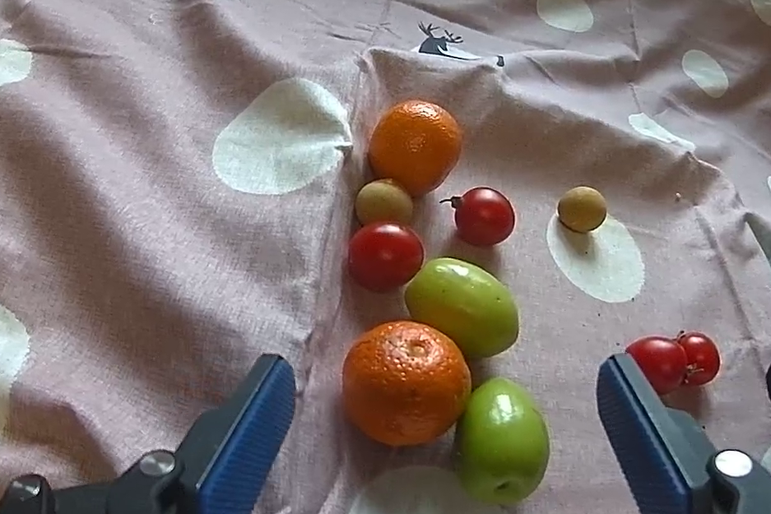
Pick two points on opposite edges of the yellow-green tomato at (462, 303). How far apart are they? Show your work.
True size: about 4.6 cm
Opposite edges: (418, 272), (515, 341)
Apparent size = sqrt((515 - 418)^2 + (341 - 272)^2) = 119 px
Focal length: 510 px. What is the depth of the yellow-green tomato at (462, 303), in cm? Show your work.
Distance from the camera = focal length * true size / apparent size = 510 * 4.6 / 119 = 19.7 cm
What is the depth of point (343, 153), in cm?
21.3
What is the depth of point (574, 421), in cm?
20.2
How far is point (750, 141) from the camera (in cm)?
51.5
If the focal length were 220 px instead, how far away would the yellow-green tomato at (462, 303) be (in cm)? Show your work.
Distance from the camera = focal length * true size / apparent size = 220 * 4.6 / 119 = 8.5 cm
